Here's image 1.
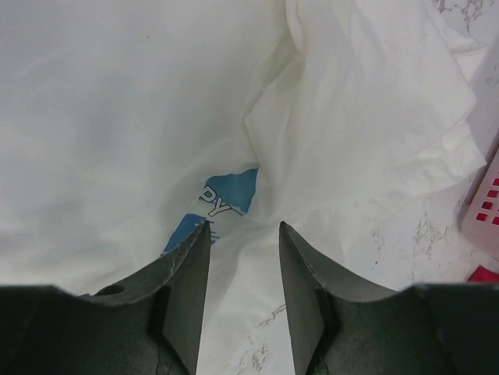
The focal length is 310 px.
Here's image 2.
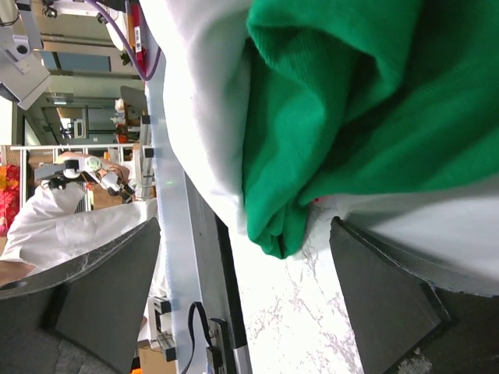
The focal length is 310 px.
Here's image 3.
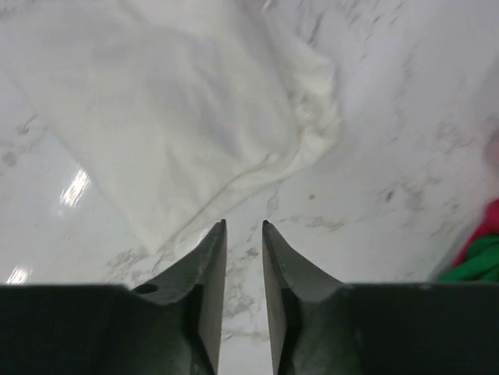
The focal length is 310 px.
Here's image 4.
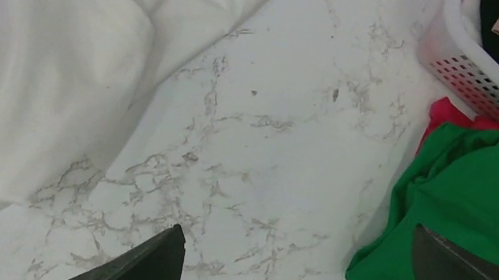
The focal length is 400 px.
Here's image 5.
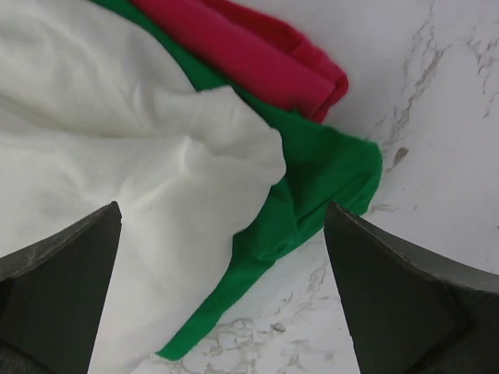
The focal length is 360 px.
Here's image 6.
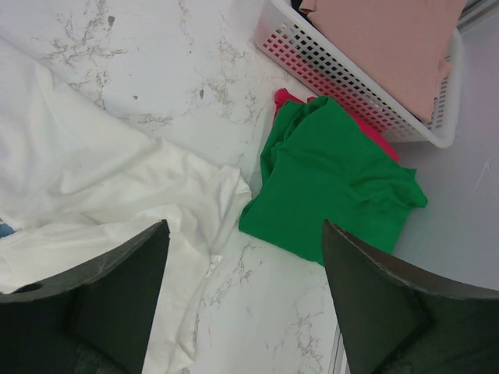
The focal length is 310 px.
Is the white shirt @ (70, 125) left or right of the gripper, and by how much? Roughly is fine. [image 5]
left 0.07 meters
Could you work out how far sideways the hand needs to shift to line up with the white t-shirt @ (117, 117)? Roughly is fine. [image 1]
left 0.06 meters
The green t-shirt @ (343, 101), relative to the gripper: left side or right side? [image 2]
right
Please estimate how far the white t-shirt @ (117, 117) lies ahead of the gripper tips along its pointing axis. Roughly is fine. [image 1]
0.04 meters
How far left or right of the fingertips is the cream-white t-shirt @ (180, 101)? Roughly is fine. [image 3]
left 0.06 meters
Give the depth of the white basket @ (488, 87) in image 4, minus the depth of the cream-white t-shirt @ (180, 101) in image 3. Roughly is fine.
0.10 meters
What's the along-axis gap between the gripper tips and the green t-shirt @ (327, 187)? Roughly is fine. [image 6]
0.16 meters
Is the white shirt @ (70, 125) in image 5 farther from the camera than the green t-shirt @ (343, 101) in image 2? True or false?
true
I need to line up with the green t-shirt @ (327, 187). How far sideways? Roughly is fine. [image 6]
right 0.10 meters
